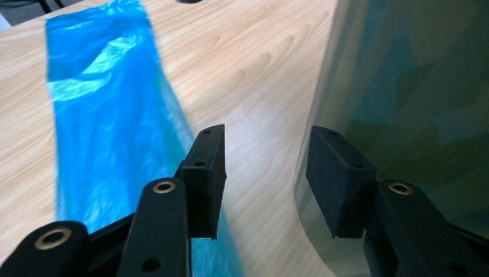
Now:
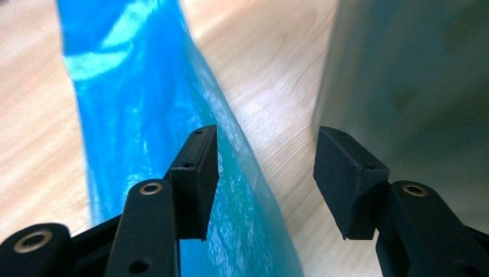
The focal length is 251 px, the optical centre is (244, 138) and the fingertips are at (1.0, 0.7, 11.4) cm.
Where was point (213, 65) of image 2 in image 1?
[180, 94]
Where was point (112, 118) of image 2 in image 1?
[87, 135]
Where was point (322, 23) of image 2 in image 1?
[276, 62]
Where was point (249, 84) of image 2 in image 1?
[209, 110]
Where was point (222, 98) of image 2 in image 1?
[183, 121]
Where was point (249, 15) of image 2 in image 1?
[214, 56]
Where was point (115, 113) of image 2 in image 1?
[90, 131]
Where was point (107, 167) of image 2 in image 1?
[79, 179]
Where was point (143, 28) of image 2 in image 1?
[122, 61]
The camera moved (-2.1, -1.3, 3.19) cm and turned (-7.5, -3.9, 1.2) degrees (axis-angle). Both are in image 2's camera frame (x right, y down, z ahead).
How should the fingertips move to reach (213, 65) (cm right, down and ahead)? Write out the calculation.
Match in image 1: (180, 94)
Lens distortion: small
Corrected for the turn = (180, 94) rotated by (7.5, 3.9, -1.2) degrees = (195, 61)
Parallax in x = 195 − 213 = -18 px
Pixels from centre = 195 − 244 = -49 px
Depth = (focal length × move right − pixels from centre × move ahead) / parallax = (251 × (-2.1) − (-49) × 3.19) / (-18) = (-527.1 − (-156.31)) / (-18) = -370.79 / (-18) = 20.6 cm
Right of the camera = (x − centre x) × depth / focal length = (213 − 244) × 20.6 / 251 = -2.5 cm
Down from the camera = (y − centre y) × depth / focal length = (65 − 138) × 20.6 / 251 = -6.0 cm
Offset = (right, down, depth) − fingertips = (-2.5, -6.0, 20.6) − (1.0, 0.7, 11.4) = (-3.5, -6.7, 9.2) cm
Between the fingers? no
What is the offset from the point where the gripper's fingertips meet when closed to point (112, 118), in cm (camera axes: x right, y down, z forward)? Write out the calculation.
Match in image 1: (87, 135)
Lens distortion: small
Corrected for the turn = (87, 135) rotated by (7.5, 3.9, -1.2) degrees = (108, 106)
Parallax in y = 106 − 118 = -12 px
Pixels from centre = 106 − 138 = -32 px
Depth = (focal length × move down − pixels from centre × move ahead) / parallax = (251 × (-1.3) − (-32) × 3.19) / (-12) = (-326.3 − (-102.08)) / (-12) = -224.22 / (-12) = 18.7 cm
Right of the camera = (x − centre x) × depth / focal length = (112 − 244) × 18.7 / 251 = -9.8 cm
Down from the camera = (y − centre y) × depth / focal length = (118 − 138) × 18.7 / 251 = -1.5 cm
Offset = (right, down, depth) − fingertips = (-9.8, -1.5, 18.7) − (1.0, 0.7, 11.4) = (-10.8, -2.2, 7.3) cm
Between the fingers? no
